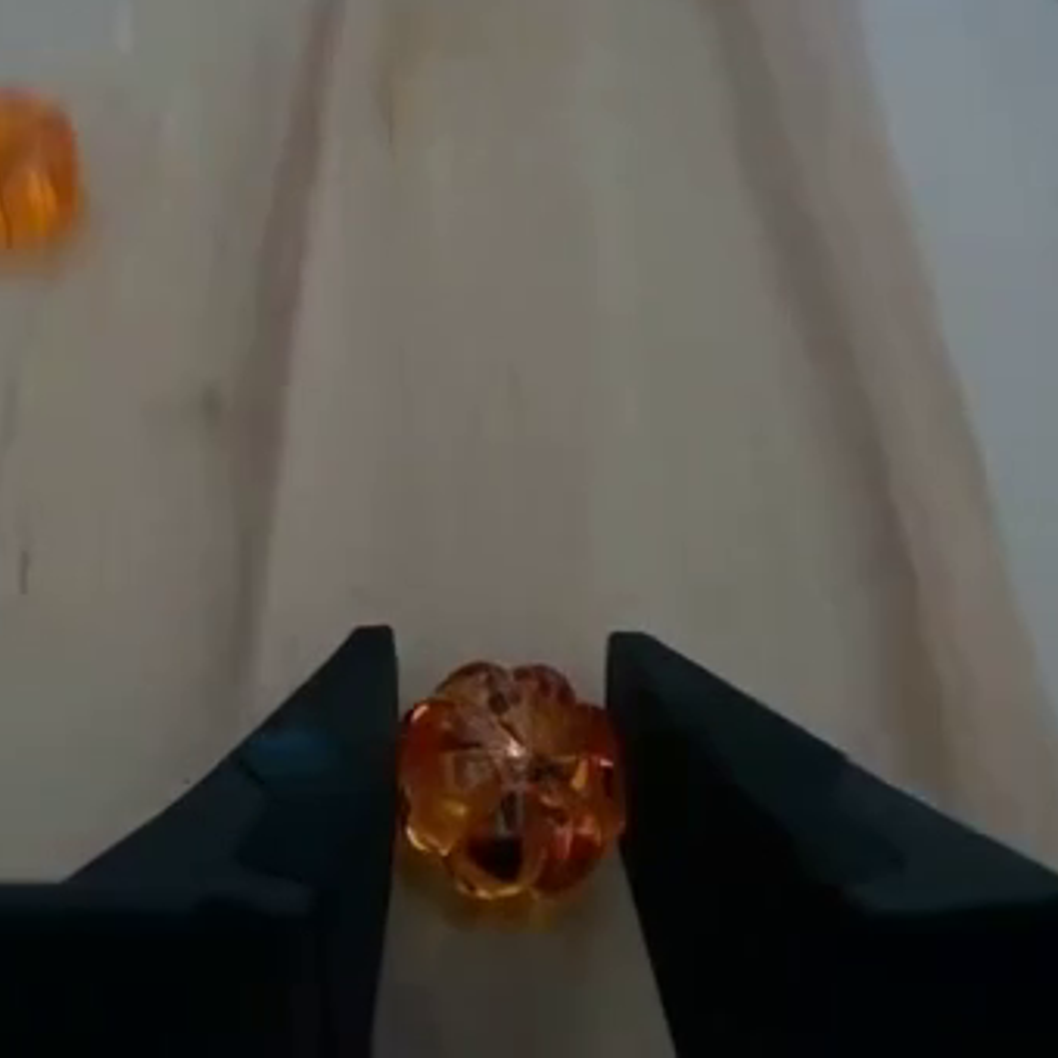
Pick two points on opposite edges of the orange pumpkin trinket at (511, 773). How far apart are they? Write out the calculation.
True size ~ 2.2 cm
Opposite edges: (511, 667), (511, 903)
Apparent size = 903 - 667 = 236 px
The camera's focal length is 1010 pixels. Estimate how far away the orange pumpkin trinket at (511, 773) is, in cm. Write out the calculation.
Distance = focal length * true size / apparent size = 1010 * 2.2 / 236 = 9.4 cm
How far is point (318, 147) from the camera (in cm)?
13.9
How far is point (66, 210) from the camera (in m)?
0.127
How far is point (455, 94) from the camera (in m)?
0.147
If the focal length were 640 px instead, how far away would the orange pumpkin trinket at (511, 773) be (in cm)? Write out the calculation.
Distance = focal length * true size / apparent size = 640 * 2.2 / 236 = 6.0 cm
